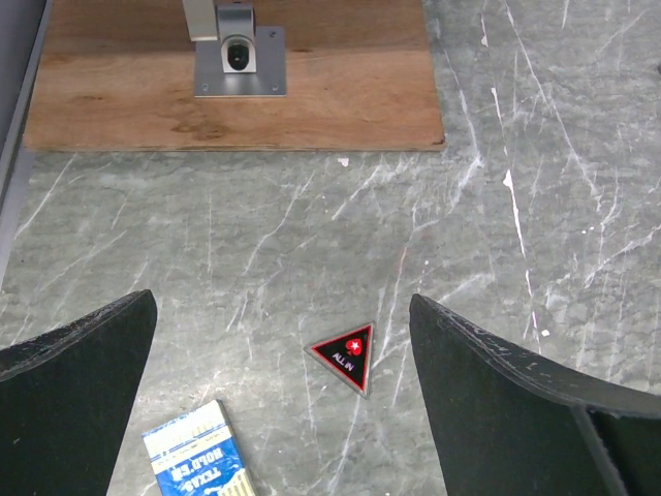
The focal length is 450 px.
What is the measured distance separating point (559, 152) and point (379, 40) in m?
0.240

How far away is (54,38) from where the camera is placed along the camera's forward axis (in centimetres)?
47.8

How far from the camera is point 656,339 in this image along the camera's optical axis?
445 millimetres

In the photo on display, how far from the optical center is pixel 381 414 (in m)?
0.391

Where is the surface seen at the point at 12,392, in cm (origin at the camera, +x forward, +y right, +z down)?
(7.2, -5.5, 2.5)

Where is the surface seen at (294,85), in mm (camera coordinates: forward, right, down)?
(492, -40, -180)

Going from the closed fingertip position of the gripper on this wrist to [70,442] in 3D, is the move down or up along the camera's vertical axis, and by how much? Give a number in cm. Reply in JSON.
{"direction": "down", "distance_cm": 2.4}

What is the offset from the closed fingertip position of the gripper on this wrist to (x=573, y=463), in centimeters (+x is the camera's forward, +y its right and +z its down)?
(-8.5, 5.1, 1.2)

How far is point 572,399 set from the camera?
0.224ft

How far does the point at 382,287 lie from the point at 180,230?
0.672 feet

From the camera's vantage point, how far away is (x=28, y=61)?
1.695ft

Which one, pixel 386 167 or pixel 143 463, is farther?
pixel 386 167

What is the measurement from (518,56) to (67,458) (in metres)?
0.614

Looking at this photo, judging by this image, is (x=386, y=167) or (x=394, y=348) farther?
(x=386, y=167)

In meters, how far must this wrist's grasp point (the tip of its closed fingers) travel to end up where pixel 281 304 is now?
0.271

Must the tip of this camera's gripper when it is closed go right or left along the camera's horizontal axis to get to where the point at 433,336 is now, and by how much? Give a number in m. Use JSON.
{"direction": "right", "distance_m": 0.045}

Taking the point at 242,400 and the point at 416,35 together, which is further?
the point at 416,35

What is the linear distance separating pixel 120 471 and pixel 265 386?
0.446 ft

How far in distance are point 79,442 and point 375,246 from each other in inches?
14.50

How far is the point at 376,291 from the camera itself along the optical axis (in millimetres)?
430

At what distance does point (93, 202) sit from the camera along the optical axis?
42.9 centimetres

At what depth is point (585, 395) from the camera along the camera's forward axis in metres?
0.071

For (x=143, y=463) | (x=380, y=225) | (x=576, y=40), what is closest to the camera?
(x=143, y=463)

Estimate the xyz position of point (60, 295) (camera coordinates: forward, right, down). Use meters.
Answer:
(0.394, -0.251, 0.044)

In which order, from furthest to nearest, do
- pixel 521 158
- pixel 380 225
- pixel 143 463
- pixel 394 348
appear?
pixel 521 158
pixel 380 225
pixel 394 348
pixel 143 463

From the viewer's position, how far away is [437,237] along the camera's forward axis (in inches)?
18.03

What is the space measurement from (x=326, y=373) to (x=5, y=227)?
35.2 centimetres
